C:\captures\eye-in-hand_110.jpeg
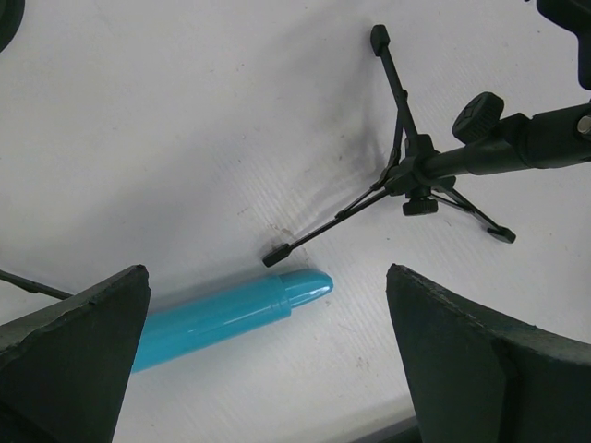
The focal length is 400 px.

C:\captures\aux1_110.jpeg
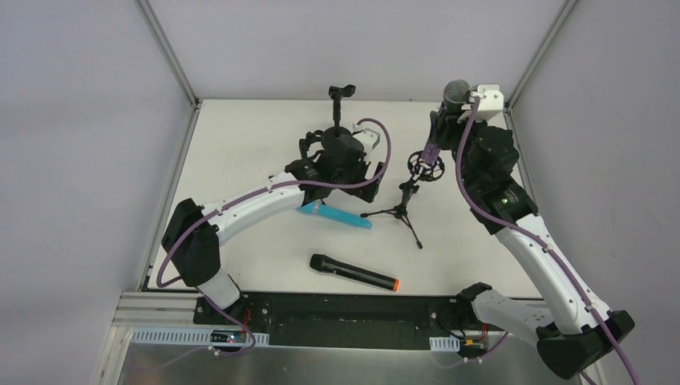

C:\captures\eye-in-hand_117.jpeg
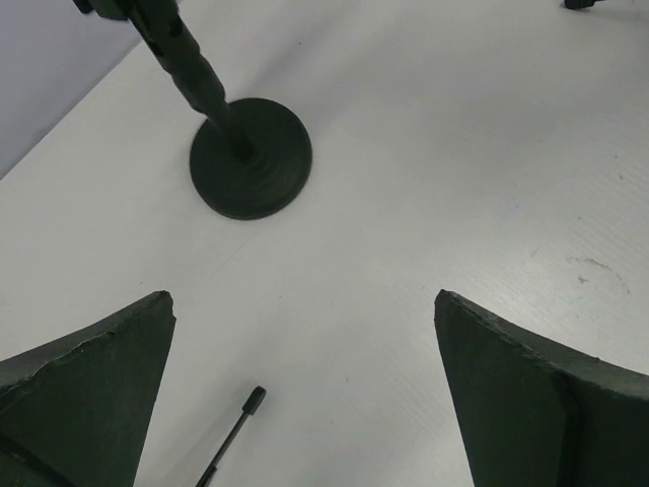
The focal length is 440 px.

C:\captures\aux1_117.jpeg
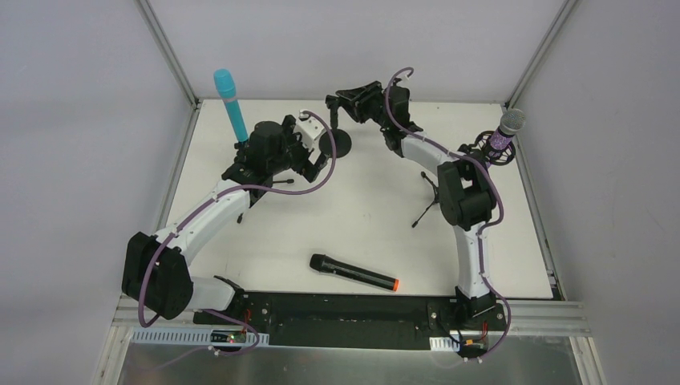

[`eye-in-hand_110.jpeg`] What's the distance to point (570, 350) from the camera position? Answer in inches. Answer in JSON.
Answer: {"answer_in": 2.8}
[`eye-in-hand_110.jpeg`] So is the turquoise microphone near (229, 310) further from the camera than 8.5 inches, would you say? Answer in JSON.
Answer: {"answer": true}
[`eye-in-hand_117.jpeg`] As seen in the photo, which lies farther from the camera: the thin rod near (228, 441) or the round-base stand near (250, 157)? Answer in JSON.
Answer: {"answer": "round-base stand"}
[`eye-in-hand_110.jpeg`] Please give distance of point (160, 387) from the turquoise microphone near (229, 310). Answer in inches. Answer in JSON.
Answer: {"answer_in": 3.3}
